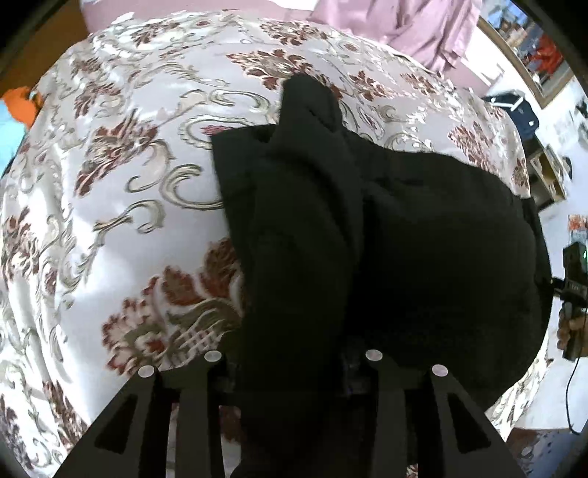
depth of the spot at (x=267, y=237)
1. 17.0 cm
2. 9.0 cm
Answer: 2
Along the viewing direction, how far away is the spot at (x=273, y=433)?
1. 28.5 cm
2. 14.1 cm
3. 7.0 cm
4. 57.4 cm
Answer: 3
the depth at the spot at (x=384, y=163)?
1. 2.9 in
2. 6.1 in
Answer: 2
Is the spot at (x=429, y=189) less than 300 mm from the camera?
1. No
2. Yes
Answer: 2
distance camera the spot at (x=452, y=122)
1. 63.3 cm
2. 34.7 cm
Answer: 2
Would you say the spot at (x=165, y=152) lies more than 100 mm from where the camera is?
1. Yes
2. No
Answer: 1
